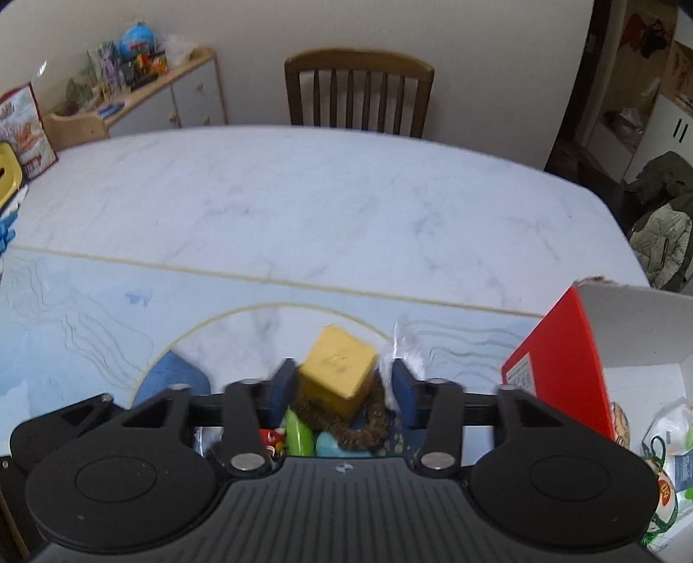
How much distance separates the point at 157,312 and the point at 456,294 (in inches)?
10.78

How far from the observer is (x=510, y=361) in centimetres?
21.8

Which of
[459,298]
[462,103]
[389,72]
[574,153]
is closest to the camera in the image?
[459,298]

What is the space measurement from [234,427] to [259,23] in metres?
1.191

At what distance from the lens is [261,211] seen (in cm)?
34.4

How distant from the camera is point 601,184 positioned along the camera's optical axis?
103.8 cm

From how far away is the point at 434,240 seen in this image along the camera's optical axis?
32.0 cm

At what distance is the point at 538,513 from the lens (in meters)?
0.037

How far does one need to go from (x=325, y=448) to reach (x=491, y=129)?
121.2cm

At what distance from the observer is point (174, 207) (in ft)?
1.162

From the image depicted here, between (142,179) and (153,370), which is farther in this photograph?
(142,179)

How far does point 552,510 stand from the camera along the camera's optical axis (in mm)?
36

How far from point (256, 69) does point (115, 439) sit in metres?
1.220

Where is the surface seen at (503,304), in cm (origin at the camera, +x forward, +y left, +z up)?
(27.4, -14.8, -1.5)

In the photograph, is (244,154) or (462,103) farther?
(462,103)

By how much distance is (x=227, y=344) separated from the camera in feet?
0.809

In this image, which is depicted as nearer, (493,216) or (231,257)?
(231,257)

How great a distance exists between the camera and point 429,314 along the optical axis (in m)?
0.267

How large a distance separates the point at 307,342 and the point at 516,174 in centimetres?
38.8

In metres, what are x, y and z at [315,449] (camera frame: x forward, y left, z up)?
(0.189, 0.018, -0.103)

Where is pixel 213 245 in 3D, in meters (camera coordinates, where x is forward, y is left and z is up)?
(0.313, 0.133, 0.045)

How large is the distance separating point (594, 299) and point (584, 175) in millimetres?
1358

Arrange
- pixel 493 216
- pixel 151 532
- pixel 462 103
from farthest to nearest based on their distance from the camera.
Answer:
1. pixel 462 103
2. pixel 493 216
3. pixel 151 532
